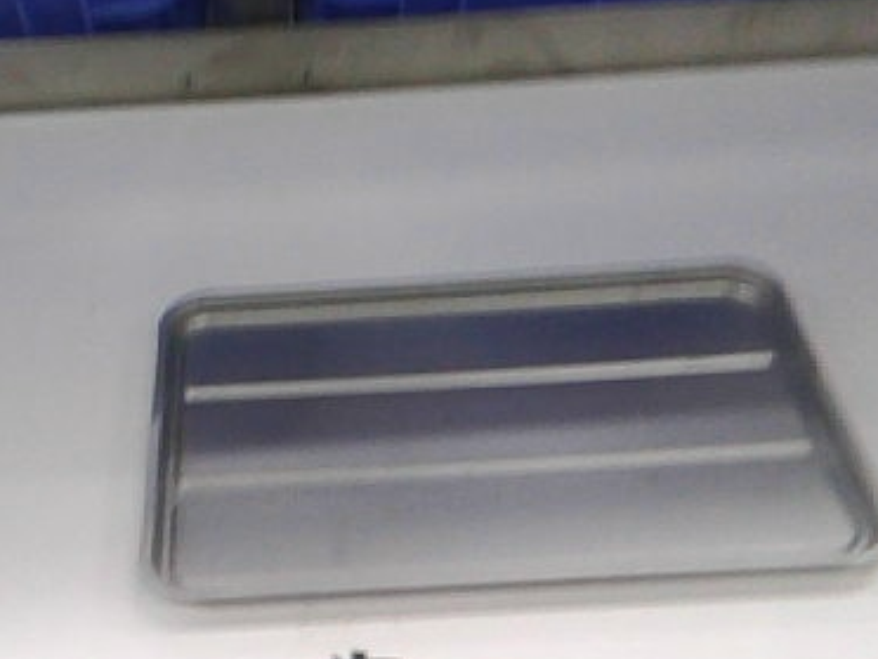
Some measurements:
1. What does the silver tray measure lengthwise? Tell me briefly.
Somewhere around 23.5 cm.
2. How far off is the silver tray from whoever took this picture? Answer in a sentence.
The silver tray sits about 40.7 cm away.
